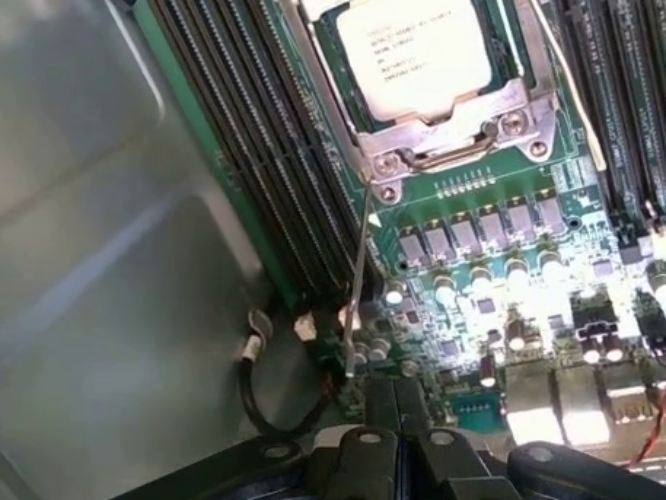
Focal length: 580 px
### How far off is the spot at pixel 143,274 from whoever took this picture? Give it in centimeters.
18.7 cm or so.

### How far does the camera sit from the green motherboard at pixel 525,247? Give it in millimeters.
Looks like 215 mm.

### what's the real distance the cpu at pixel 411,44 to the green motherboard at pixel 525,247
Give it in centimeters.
Around 8.7 cm.

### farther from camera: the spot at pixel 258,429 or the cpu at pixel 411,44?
The spot at pixel 258,429.

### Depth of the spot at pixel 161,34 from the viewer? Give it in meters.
Looks like 0.207 m.

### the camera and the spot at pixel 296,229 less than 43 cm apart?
Yes

